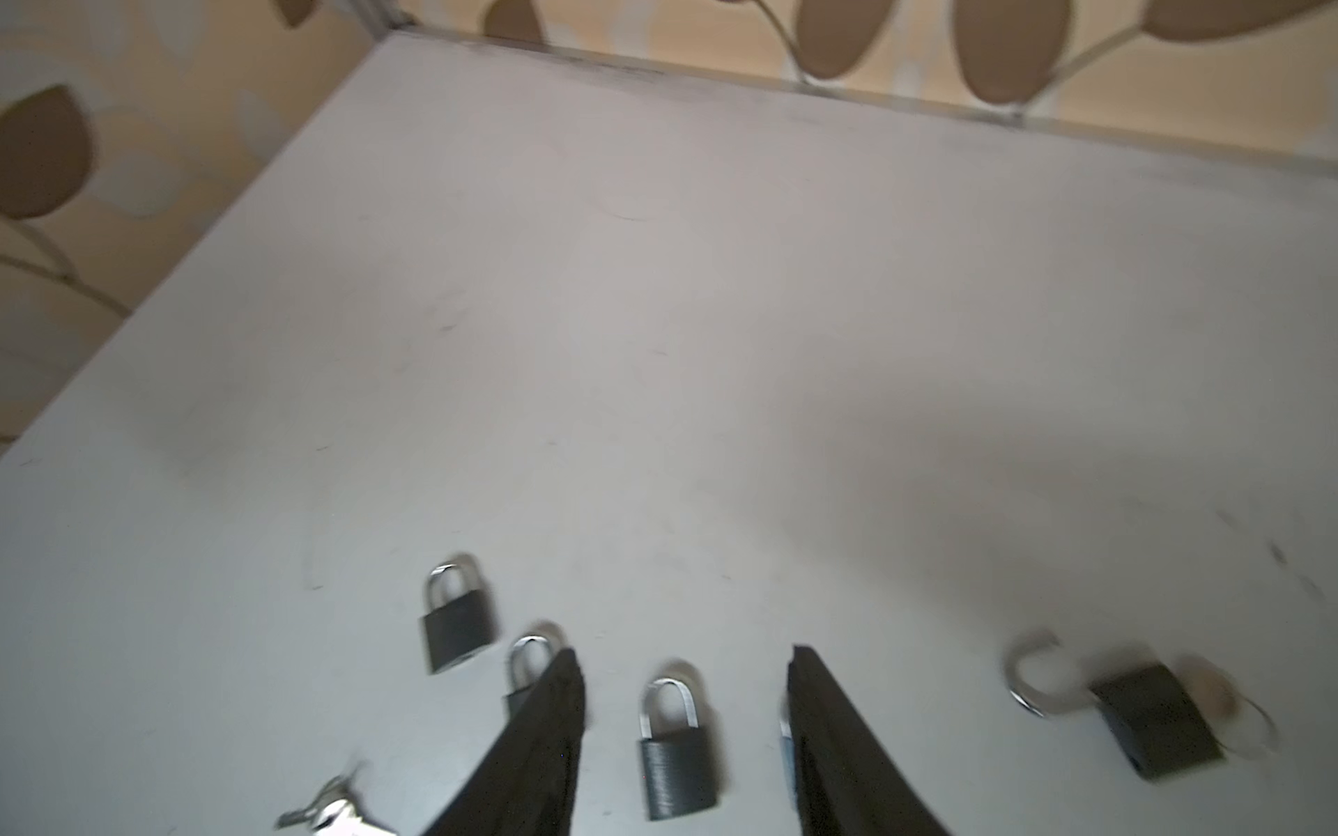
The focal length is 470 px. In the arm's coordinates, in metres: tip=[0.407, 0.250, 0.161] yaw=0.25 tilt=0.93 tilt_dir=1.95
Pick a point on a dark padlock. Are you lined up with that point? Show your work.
Dark padlock: at (457, 622)
Spot straight below the gripper: (732, 660)
Gap right in the image ≈ -0.144 m
Gap up in the image ≈ 0.017 m
Image right, in the arm's axes = (cos(yaw), sin(yaw)) = (cos(0.25), sin(0.25)) = (0.969, 0.247)
Image up, in the arm's axes = (-sin(yaw), cos(yaw)) = (-0.247, 0.969)
Move = gap right * image right + gap up * image up = -0.144 * (0.969, 0.247) + 0.017 * (-0.247, 0.969) = (-0.144, -0.019) m
Target = tip + move = (0.407, 0.250) + (-0.144, -0.019) = (0.263, 0.231) m
Length of the move = sqrt((-0.144)^2 + (-0.019)^2) = 0.145 m
Lined up (within 0.02 m)? 0.145 >= 0.02, so no
